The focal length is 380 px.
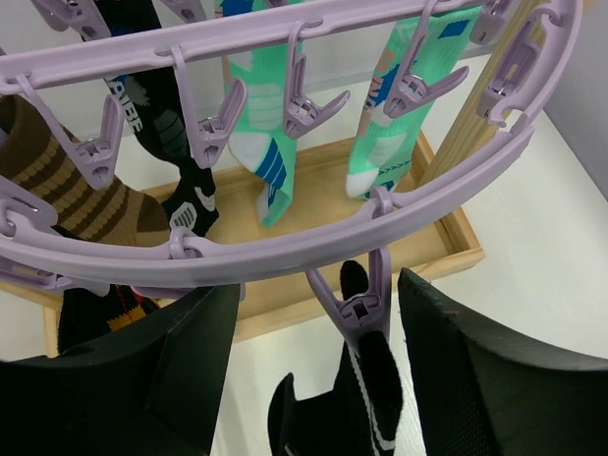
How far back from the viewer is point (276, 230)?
1.896 feet

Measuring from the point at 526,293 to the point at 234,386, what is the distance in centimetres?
42.9

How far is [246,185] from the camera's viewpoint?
23.72 inches

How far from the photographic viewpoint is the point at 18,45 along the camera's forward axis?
0.500 m

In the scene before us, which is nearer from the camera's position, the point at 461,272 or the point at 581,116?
the point at 461,272

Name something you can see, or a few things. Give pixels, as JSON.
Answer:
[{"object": "brown striped sock", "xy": [62, 180]}, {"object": "clip", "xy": [359, 306]}]

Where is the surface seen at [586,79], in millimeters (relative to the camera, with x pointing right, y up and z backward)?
(473, 249, -625)

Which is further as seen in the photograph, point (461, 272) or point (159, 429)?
point (461, 272)

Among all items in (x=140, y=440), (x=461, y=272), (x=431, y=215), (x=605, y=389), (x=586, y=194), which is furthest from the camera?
(x=586, y=194)

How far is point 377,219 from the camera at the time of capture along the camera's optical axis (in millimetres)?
104

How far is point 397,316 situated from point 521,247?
225 mm

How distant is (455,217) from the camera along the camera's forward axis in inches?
21.11

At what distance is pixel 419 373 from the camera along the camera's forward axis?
0.382ft

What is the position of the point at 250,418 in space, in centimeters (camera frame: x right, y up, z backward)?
(-6.6, -23.8, -47.8)

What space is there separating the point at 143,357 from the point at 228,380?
462 millimetres

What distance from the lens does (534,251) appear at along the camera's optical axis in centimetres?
56.9

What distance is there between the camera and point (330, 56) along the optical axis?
670 millimetres

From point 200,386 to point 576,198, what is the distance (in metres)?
0.694
